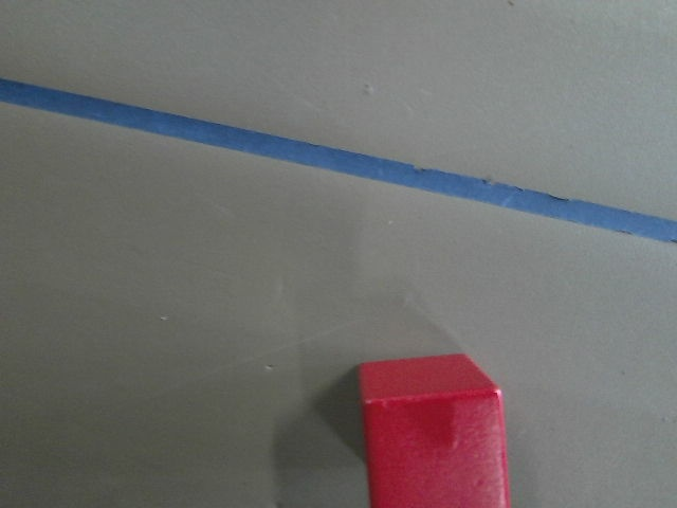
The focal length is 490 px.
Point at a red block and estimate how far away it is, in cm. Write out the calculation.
Location: (431, 407)
Edges: (365, 440), (503, 429)
Size in the image = sqrt((503 - 365)^2 + (440 - 429)^2) = 138 px
True size: about 4.9 cm
Distance from the camera = focal length * true size / size in the image = 490 * 4.9 / 138 = 17.4 cm
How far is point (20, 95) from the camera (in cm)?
21.5
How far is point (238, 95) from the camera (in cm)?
21.5
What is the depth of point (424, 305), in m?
0.22
